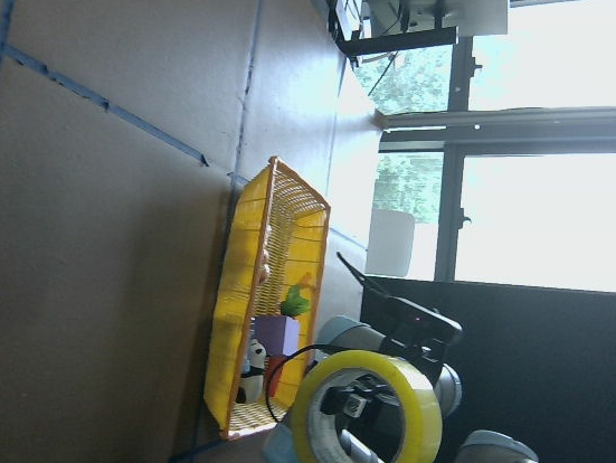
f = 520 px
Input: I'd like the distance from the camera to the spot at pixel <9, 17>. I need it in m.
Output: 0.41
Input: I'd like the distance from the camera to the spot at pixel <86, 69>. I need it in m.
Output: 0.48
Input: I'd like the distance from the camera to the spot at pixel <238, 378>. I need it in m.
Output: 0.64
